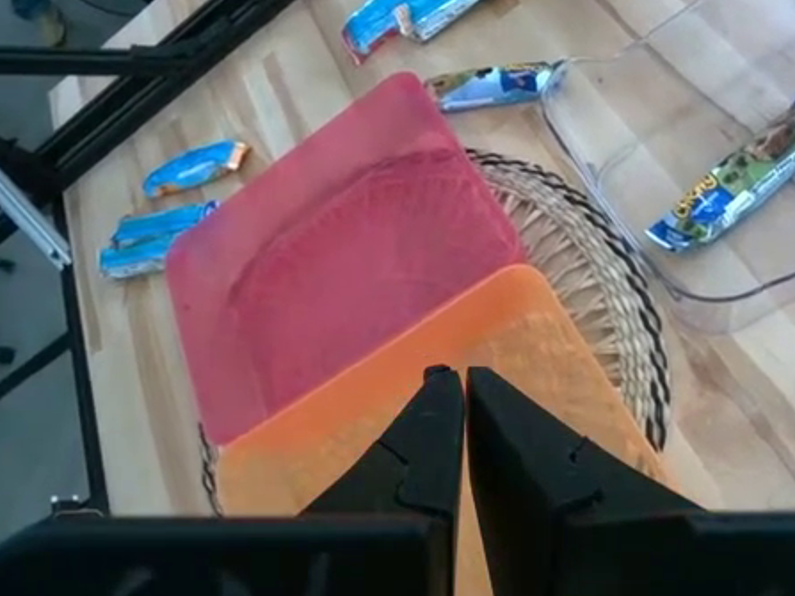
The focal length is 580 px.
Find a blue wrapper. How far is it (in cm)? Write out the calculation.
Position in the image: (760, 168)
Endpoints: (733, 153), (770, 196)
Apparent size = sqrt((770 - 733)^2 + (196 - 153)^2) = 57 px
Actual size: about 3.4 cm
Distance from the camera = focal length * actual size / apparent size = 580 * 3.4 / 57 = 34.6 cm
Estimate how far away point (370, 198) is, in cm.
48.8
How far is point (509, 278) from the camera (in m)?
0.35
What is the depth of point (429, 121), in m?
0.47
